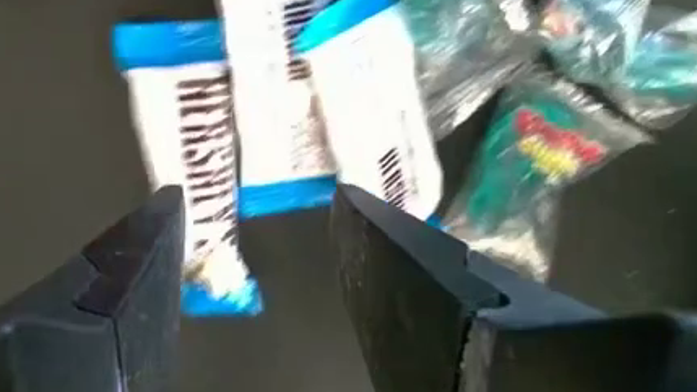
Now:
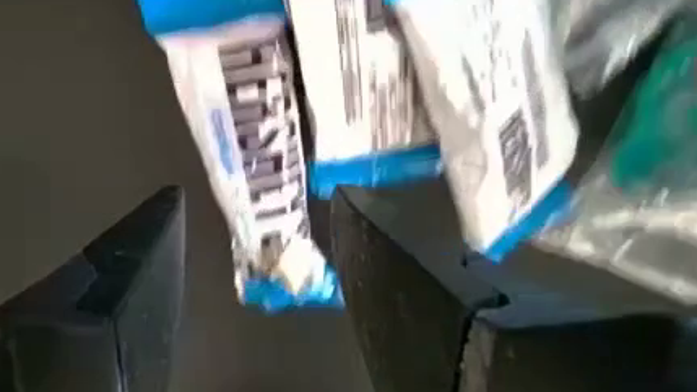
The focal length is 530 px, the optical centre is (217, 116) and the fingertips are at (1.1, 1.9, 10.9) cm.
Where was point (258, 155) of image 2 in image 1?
[196, 170]
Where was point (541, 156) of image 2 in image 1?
[414, 188]
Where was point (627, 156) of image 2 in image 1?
[477, 195]
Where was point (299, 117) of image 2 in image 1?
[233, 144]
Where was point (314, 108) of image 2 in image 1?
[244, 138]
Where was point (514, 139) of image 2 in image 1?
[392, 170]
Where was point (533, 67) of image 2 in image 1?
[405, 119]
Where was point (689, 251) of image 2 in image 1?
[525, 272]
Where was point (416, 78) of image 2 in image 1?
[321, 119]
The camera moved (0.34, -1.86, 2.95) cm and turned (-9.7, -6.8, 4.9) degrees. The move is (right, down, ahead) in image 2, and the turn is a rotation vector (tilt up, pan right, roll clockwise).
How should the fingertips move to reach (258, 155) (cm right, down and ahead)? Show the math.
Match in image 1: (196, 170)
Lens distortion: small
Without the rotation = (196, 170) rotated by (9.7, 6.8, -4.9) degrees = (260, 79)
Disparity in y = 79 - 155 = -76 px
Pixels from centre = 79 - 116 = -37 px
Depth = (focal length * move down - pixels from centre * move ahead) / disparity = (530 * (-1.86) - (-37) * 2.95) / (-76) = (-985.8 - (-109.15)) / (-76) = -876.65 / (-76) = 11.5 cm
Right of the camera = (x - centre x) * depth / focal length = (258 - 217) * 11.5 / 530 = 0.9 cm
Down from the camera = (y - centre y) * depth / focal length = (155 - 116) * 11.5 / 530 = 0.8 cm
From the fingertips = (right, down, depth) - fingertips = (0.9, 0.8, 11.5) - (1.1, 1.9, 10.9) = (-0.2, -1.1, 0.6) cm
Would the fingertips close on that exact spot? maybe
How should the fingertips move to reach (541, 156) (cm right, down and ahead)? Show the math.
Match in image 1: (414, 188)
Lens distortion: small
Without the rotation = (414, 188) rotated by (9.7, 6.8, -4.9) degrees = (490, 79)
Disparity in y = 79 - 156 = -77 px
Pixels from centre = 79 - 116 = -37 px
Depth = (focal length * move down - pixels from centre * move ahead) / disparity = (530 * (-1.86) - (-37) * 2.95) / (-77) = (-985.8 - (-109.15)) / (-77) = -876.65 / (-77) = 11.4 cm
Right of the camera = (x - centre x) * depth / focal length = (541 - 217) * 11.4 / 530 = 7.0 cm
Down from the camera = (y - centre y) * depth / focal length = (156 - 116) * 11.4 / 530 = 0.9 cm
From the fingertips = (right, down, depth) - fingertips = (7.0, 0.9, 11.4) - (1.1, 1.9, 10.9) = (5.9, -1.0, 0.5) cm
Would the fingertips close on that exact spot? no
